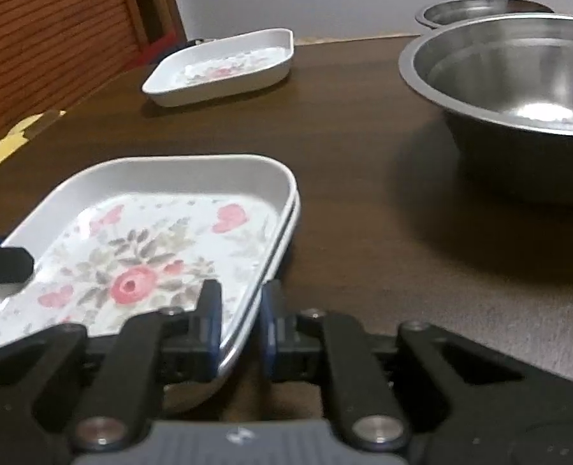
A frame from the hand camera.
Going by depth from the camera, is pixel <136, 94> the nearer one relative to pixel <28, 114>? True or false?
True
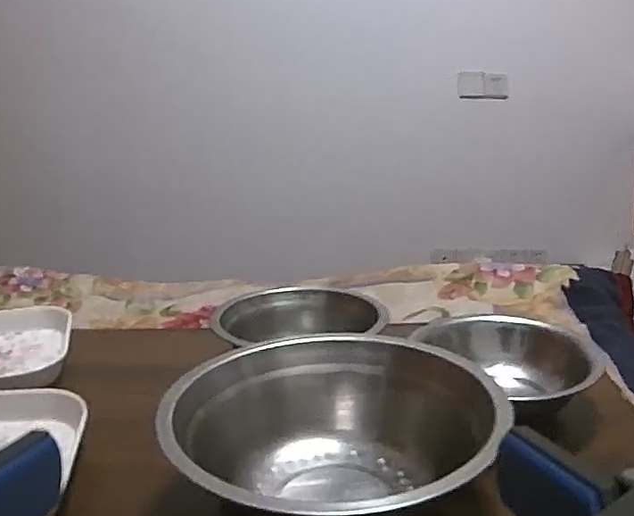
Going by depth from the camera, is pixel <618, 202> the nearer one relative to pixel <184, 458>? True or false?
False
